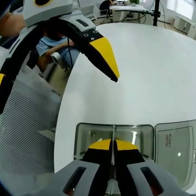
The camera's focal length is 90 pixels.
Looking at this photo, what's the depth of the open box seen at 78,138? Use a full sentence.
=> The estimated depth of the open box seen at 78,138 from the camera is 0.125 m.
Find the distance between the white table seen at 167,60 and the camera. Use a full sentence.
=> Measured from the camera, the white table seen at 167,60 is 0.208 m away.
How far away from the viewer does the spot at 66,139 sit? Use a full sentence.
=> Judging by eye, the spot at 66,139 is 0.171 m from the camera.
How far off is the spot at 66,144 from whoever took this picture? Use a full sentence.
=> The camera sees the spot at 66,144 at a depth of 0.166 m.
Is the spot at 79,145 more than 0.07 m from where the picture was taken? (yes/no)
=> Yes.
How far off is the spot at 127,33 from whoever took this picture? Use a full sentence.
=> The depth at the spot at 127,33 is 0.325 m.
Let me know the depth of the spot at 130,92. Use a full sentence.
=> From where the picture was taken, the spot at 130,92 is about 0.186 m away.
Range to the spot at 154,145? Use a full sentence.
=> The depth of the spot at 154,145 is 0.097 m.
